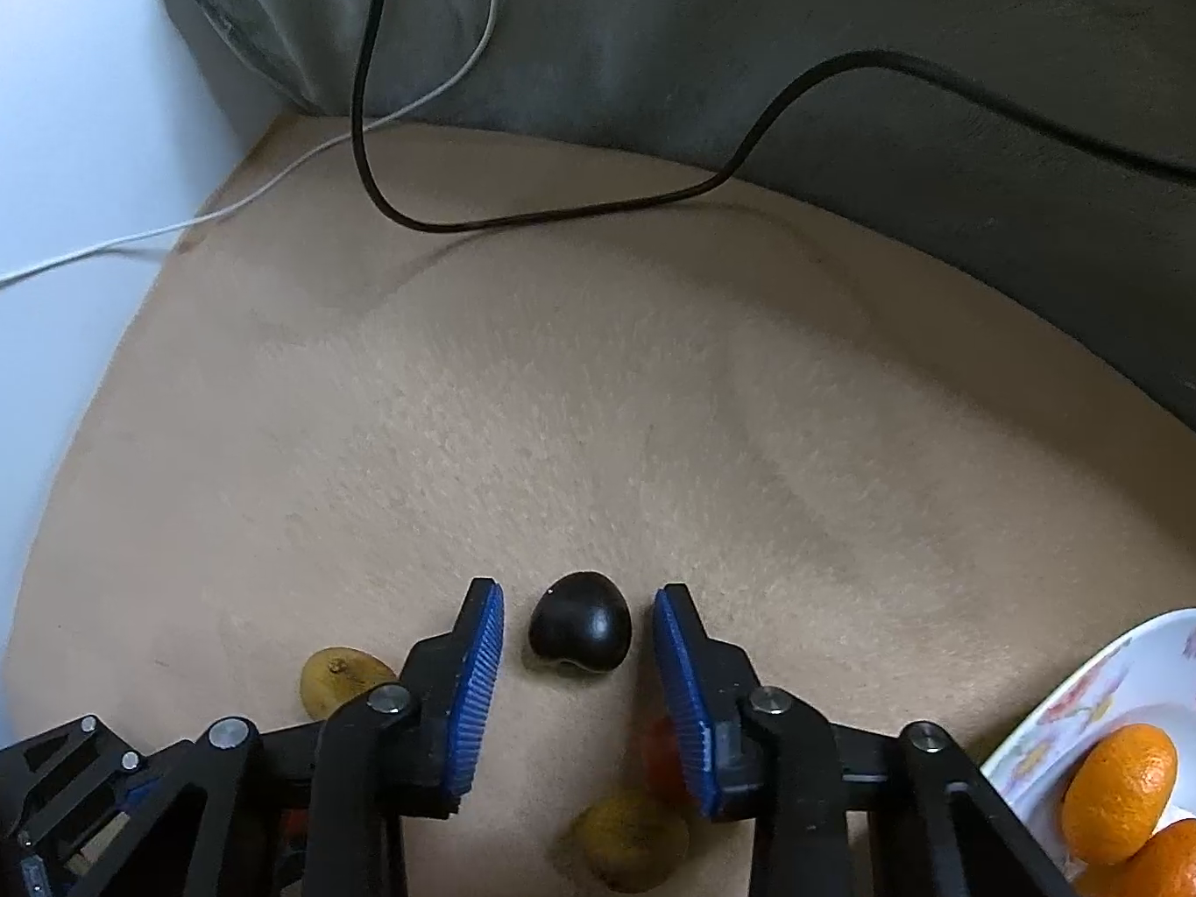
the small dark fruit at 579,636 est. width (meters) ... 0.02
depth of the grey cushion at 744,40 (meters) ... 0.11
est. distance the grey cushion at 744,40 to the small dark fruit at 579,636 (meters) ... 0.16
